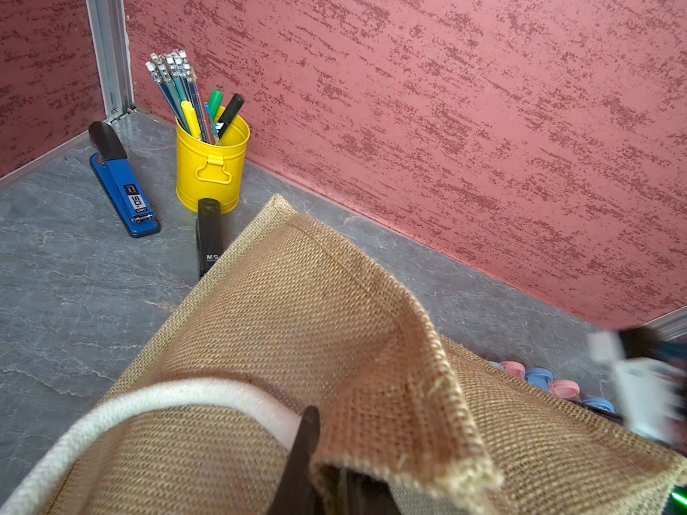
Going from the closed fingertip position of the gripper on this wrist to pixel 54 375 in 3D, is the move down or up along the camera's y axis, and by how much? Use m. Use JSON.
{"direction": "down", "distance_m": 0.051}

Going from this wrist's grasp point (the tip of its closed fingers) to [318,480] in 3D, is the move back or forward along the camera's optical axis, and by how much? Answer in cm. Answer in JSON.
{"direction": "back", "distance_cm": 3.1}

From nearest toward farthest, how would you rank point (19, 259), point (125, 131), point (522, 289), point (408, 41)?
point (19, 259) → point (408, 41) → point (125, 131) → point (522, 289)

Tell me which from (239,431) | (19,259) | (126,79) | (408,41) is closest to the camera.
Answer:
(239,431)

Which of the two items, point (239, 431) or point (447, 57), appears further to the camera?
point (447, 57)

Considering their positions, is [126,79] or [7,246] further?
[126,79]

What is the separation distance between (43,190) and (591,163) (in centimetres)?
78.3

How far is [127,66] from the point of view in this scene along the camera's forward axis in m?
0.482

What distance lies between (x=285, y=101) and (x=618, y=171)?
54.4 cm

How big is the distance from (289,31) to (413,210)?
35.3cm

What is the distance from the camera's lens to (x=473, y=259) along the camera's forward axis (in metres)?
0.642

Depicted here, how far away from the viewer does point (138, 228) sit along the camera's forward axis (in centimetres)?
36.0

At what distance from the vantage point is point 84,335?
0.922 feet

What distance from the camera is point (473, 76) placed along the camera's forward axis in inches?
16.51

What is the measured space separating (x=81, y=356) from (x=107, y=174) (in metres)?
0.238

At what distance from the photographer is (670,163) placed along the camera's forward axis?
45.8 cm

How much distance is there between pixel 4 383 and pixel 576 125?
72.6cm

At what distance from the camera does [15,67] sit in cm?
35.1

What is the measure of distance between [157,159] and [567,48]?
600mm

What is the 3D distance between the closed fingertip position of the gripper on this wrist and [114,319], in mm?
318

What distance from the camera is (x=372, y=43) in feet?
1.352

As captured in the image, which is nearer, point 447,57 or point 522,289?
point 447,57

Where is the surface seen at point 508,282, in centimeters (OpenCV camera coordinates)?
(37.0, 5.4, 67.3)

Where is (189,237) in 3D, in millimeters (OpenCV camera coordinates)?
(-215, -26, 394)

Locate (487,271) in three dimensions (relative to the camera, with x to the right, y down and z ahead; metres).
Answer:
(0.318, 0.028, 0.657)

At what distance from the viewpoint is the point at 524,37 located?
0.383 metres

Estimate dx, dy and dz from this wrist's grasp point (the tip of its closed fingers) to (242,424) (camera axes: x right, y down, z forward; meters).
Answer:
(-0.034, 0.010, 0.016)
